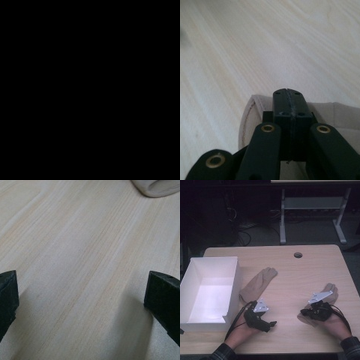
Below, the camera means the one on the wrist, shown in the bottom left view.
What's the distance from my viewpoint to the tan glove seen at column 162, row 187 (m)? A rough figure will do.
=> 0.17
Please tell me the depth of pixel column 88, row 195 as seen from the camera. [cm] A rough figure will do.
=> 16
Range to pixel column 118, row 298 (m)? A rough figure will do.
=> 0.11
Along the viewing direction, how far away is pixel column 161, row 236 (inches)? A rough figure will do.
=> 6
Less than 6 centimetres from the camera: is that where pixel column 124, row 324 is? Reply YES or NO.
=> NO
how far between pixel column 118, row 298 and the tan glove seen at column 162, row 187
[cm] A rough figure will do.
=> 13
